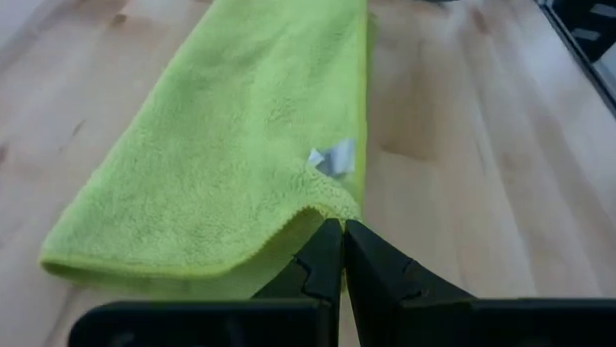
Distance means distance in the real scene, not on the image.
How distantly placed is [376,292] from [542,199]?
22.0 centimetres

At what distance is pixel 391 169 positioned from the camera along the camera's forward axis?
0.723 ft

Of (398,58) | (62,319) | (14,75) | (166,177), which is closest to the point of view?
(62,319)

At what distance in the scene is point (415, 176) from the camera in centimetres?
21.9

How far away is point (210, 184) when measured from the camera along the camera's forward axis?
0.598 ft

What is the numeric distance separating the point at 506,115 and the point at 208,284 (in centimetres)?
27.2

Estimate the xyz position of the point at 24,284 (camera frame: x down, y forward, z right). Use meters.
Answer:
(0.051, 0.147, -0.129)

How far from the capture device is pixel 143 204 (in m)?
0.168

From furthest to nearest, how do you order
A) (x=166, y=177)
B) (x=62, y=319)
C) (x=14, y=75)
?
(x=14, y=75) → (x=166, y=177) → (x=62, y=319)

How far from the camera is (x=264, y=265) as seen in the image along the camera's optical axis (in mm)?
160

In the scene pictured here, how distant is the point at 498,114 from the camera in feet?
0.901

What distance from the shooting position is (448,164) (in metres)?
0.231

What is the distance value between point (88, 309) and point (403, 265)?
0.147m

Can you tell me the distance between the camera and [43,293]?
0.146 metres

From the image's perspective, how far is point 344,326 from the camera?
157mm

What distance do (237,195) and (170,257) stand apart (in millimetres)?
46

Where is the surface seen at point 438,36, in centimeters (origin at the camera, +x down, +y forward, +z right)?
(-14.2, 33.2, 13.5)

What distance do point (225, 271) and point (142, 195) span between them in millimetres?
62

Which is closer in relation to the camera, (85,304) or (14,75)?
(85,304)

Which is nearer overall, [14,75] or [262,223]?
[262,223]

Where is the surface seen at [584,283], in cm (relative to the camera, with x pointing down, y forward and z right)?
(6.8, 19.2, 16.9)

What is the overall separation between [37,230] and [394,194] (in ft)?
0.648
